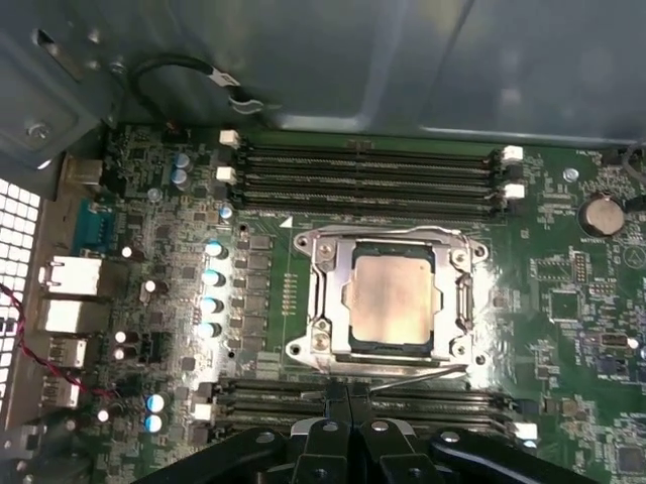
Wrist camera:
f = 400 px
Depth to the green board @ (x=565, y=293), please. 8.2 inches
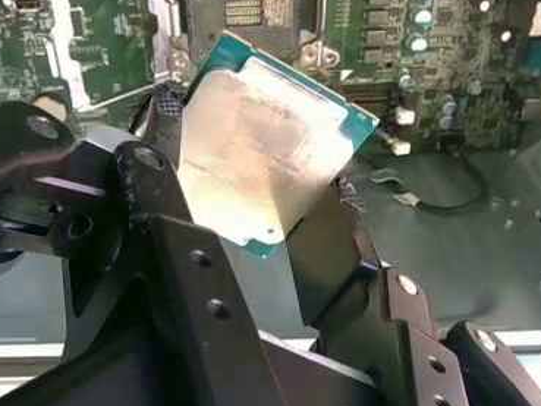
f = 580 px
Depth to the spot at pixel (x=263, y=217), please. 6.1 inches
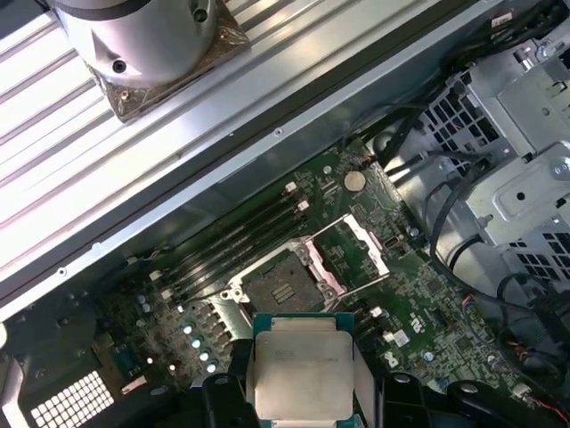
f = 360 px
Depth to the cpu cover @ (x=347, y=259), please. 13.1 inches
